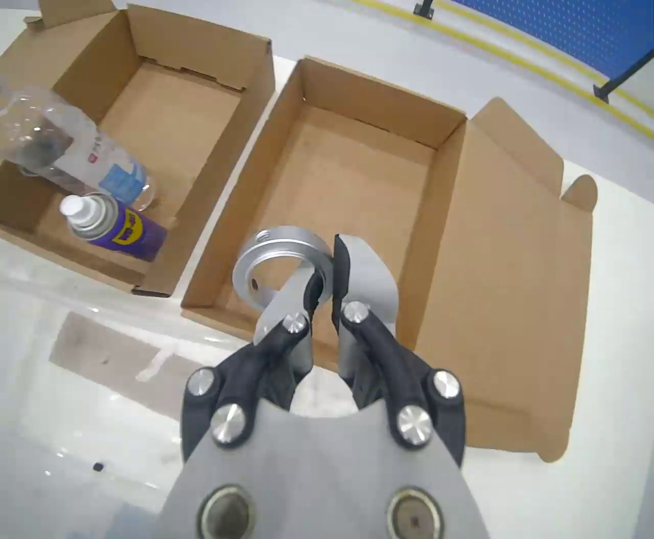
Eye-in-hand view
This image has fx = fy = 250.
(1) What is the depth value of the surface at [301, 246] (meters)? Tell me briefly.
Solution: The surface at [301, 246] sits 0.114 meters from the camera.
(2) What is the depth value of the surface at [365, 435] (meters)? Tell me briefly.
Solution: The surface at [365, 435] sits 0.056 meters from the camera.
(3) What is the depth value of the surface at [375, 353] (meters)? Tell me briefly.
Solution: The surface at [375, 353] sits 0.076 meters from the camera.
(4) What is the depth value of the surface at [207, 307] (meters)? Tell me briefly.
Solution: The surface at [207, 307] sits 0.257 meters from the camera.
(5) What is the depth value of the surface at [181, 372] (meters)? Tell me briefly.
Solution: The surface at [181, 372] sits 0.258 meters from the camera.
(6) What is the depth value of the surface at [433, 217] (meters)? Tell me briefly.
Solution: The surface at [433, 217] sits 0.279 meters from the camera.
